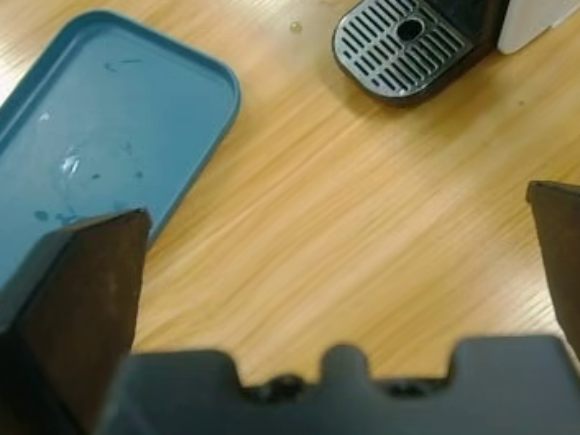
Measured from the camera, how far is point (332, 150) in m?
0.35

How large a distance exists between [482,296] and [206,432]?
0.28m

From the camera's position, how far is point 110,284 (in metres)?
0.10

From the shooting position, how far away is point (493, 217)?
0.31 meters

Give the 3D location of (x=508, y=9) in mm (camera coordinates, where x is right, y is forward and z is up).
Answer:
(137, 302, 131)

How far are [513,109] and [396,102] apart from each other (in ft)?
0.27

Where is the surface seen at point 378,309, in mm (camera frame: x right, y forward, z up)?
(58, 311, -60)

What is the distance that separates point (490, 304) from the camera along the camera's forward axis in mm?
297

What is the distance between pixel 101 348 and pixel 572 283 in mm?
94

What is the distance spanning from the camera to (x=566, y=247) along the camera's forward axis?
97 millimetres

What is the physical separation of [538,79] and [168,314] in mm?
307

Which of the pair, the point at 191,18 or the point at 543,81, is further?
the point at 191,18

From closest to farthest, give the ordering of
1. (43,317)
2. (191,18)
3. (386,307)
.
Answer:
(43,317), (386,307), (191,18)

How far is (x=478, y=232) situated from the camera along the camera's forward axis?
31.2 cm

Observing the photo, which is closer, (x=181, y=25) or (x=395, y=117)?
(x=395, y=117)

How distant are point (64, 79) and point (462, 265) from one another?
34.2 cm

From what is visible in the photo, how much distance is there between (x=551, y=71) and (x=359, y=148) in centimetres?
14.7

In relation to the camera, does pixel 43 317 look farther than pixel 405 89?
No

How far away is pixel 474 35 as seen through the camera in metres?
0.32

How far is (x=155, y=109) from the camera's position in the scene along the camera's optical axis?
393 mm

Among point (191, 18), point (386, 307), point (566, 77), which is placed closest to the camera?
point (386, 307)

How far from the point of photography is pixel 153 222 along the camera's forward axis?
1.191 feet

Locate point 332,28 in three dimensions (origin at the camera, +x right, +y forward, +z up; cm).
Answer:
(3.4, 38.5, 14.6)
